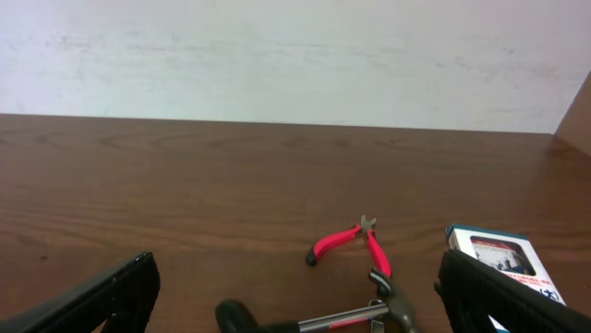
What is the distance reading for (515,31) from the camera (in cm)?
51.0

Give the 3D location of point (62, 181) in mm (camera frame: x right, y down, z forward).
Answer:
(-322, 23, 414)

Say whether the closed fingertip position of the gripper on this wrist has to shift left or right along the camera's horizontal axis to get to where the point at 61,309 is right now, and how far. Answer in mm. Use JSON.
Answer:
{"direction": "left", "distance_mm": 46}

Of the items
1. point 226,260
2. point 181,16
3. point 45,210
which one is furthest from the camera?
point 181,16

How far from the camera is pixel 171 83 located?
0.563 meters

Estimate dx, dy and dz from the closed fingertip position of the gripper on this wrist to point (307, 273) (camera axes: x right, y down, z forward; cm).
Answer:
(1.4, 7.3, 20.5)

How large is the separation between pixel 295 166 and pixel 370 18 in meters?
0.279

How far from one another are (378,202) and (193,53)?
1.329 feet

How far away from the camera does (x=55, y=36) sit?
522mm

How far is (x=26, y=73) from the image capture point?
559 millimetres

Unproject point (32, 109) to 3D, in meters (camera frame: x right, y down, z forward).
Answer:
(-0.524, -0.112, 0.598)

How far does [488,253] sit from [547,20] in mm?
452

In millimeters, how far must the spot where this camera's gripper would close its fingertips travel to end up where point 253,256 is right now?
232

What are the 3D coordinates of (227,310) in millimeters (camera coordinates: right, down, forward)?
(-53, 119, 245)

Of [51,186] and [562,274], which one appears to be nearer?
[562,274]

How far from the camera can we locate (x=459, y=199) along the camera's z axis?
16.46 inches

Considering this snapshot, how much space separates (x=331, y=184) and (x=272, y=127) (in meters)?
0.215

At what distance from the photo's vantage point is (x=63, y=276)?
0.931ft

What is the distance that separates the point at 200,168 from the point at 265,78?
0.698ft

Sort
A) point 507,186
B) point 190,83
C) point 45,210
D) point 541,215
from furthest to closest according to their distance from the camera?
point 190,83 → point 507,186 → point 541,215 → point 45,210

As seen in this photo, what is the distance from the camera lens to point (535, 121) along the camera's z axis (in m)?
0.601

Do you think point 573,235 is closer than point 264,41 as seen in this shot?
Yes

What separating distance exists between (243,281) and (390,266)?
0.149m

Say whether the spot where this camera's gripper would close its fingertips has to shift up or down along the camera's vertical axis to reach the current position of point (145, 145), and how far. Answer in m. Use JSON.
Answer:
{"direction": "up", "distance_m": 0.068}

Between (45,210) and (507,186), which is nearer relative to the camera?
(45,210)

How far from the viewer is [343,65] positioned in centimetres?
54.1

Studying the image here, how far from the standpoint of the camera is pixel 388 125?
1.994 feet
